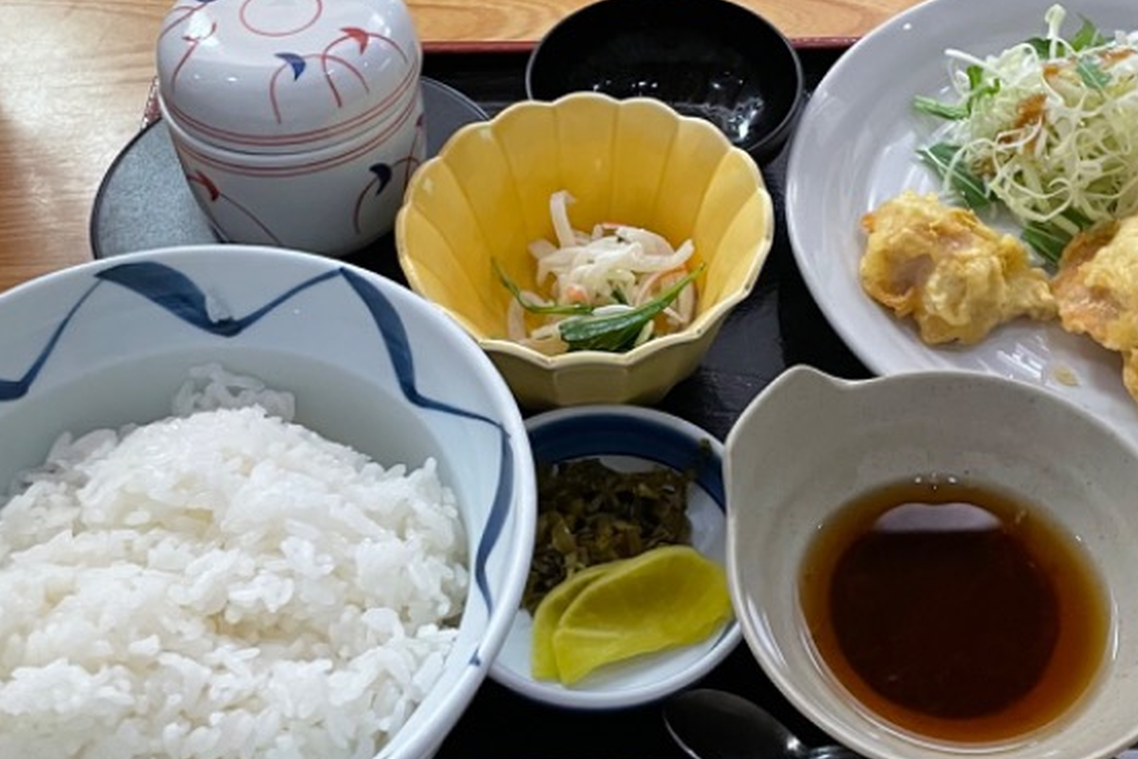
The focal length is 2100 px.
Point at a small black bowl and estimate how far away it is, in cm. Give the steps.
Location: (679, 62)
Opposite edges: (545, 36), (802, 87)
Apparent span = sqrt((802 - 545)^2 + (87 - 36)^2) = 262 px
Actual span: about 8.3 cm
Depth = focal length * actual span / apparent span = 2100 * 8.3 / 262 = 66.5 cm
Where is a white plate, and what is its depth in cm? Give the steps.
Location: (704, 535)
Opposite edges: (609, 710), (646, 407)
Apparent span = sqrt((646 - 609)^2 + (710 - 407)^2) = 305 px
Actual span: about 8.1 cm
Depth = focal length * actual span / apparent span = 2100 * 8.1 / 305 = 55.8 cm
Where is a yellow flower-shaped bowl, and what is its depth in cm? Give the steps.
Location: (600, 186)
Opposite edges: (398, 238), (772, 225)
Apparent span = sqrt((772 - 398)^2 + (238 - 225)^2) = 374 px
Actual span: about 10.6 cm
Depth = focal length * actual span / apparent span = 2100 * 10.6 / 374 = 59.5 cm
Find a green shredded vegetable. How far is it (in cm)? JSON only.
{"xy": [1087, 133], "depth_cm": 64.2}
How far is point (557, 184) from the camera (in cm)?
60.6
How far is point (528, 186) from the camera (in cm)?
60.4
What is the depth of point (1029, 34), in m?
0.69
